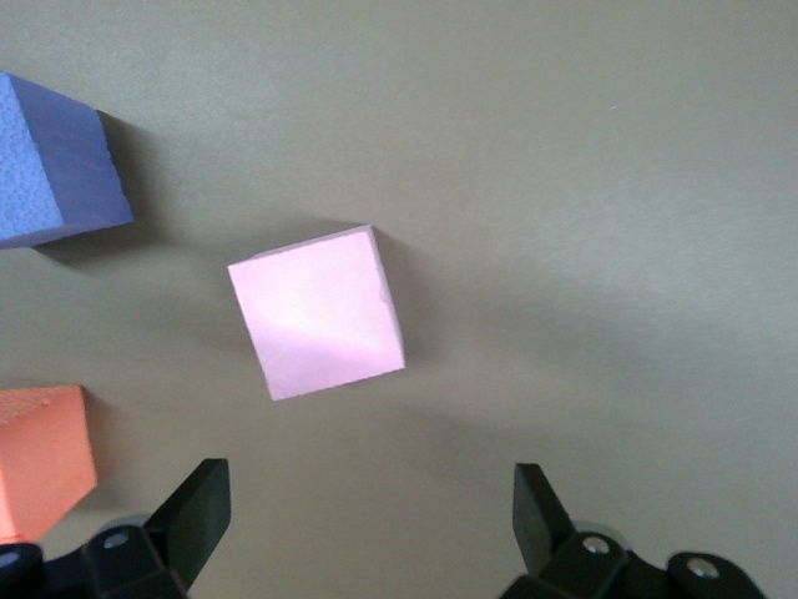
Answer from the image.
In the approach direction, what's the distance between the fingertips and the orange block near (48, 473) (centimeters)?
7.6 cm.

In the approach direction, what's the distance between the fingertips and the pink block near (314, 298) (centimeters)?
4.6 cm.

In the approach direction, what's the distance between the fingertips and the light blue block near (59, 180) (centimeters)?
4.3 cm.

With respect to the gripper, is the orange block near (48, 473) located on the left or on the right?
Left.

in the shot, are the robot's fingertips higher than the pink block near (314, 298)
No.

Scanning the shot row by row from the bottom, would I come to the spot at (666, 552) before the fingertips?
Yes.

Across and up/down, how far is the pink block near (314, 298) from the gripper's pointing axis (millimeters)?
27 mm to the left / 61 mm up.

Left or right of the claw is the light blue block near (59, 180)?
Left.

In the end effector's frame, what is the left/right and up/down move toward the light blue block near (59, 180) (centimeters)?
13.1 cm to the left / 11.0 cm up.

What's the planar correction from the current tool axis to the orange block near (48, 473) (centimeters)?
17.0 cm to the left / 3.0 cm down.

